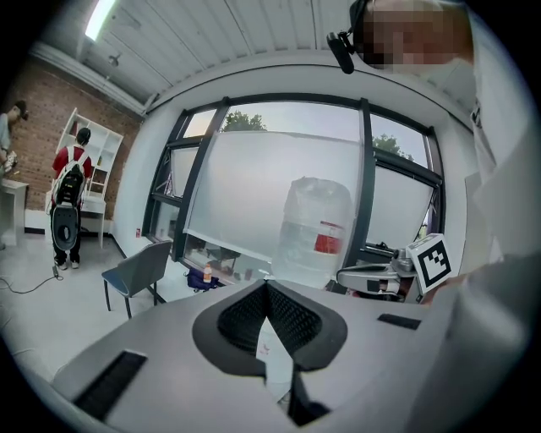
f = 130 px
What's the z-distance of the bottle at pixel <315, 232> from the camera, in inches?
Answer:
15.8 in
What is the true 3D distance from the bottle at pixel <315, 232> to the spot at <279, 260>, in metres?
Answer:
0.167 m
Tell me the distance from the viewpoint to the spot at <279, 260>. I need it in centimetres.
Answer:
45.3 cm
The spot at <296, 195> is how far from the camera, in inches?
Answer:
18.0 in
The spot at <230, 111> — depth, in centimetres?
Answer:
145.9 cm
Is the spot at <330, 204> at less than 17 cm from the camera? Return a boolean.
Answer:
false
